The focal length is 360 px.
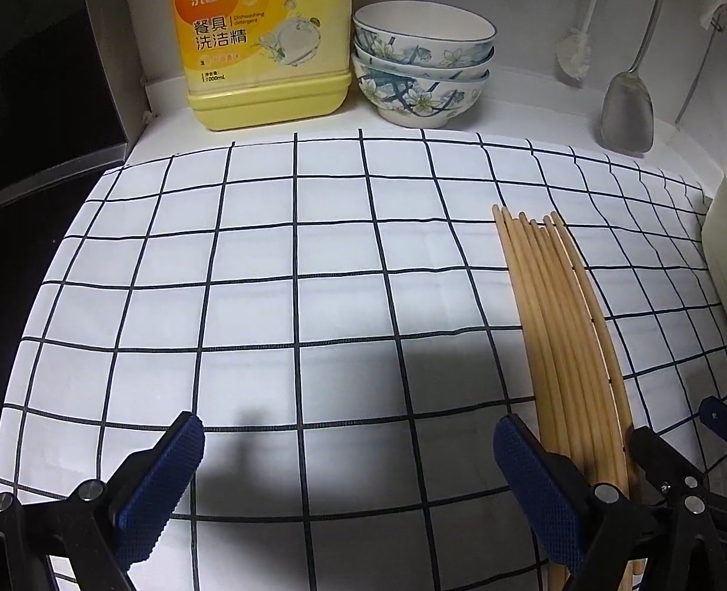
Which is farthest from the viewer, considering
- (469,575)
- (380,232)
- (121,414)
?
(380,232)

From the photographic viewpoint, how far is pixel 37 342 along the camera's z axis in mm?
132

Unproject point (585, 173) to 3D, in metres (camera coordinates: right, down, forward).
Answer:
(0.195, -0.108, 0.262)

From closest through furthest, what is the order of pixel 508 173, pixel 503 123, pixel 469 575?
pixel 469 575 → pixel 508 173 → pixel 503 123

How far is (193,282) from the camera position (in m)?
0.179

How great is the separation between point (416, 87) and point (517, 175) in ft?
0.329

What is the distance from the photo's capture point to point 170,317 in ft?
0.544

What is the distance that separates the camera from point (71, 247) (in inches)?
6.83

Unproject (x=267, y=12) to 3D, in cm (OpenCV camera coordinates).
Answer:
(-6.6, -20.4, 19.3)

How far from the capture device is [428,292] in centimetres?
18.6

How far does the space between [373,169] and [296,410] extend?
0.165 metres

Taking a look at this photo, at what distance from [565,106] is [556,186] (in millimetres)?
213

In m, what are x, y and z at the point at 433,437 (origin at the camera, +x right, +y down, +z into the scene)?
(0.030, 0.060, 0.143)

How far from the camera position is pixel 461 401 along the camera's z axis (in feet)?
0.502

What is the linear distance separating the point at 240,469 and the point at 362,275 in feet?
0.368

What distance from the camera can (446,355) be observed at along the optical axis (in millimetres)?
166

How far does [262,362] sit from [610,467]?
0.178 m

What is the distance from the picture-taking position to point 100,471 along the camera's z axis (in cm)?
11.4

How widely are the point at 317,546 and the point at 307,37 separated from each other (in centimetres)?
31.1

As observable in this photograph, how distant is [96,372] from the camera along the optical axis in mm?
140

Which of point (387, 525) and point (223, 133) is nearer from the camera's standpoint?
point (387, 525)

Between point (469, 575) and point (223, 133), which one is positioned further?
point (223, 133)

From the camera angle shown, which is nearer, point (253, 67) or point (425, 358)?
point (425, 358)
